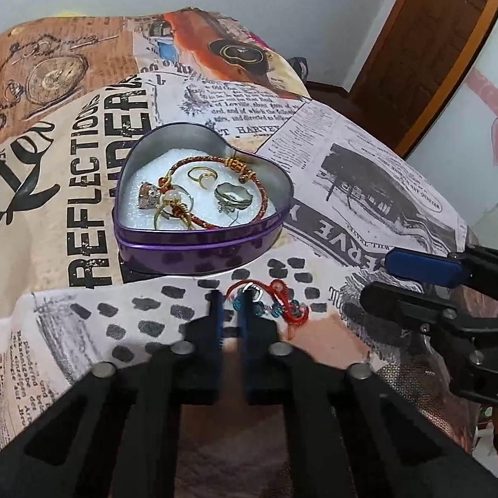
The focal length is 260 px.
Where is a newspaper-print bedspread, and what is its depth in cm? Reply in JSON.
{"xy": [15, 286], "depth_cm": 9.8}
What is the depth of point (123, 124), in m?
0.189
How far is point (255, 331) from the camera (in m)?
0.092
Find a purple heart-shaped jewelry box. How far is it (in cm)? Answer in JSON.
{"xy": [198, 252], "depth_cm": 11.8}
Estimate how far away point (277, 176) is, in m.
0.151
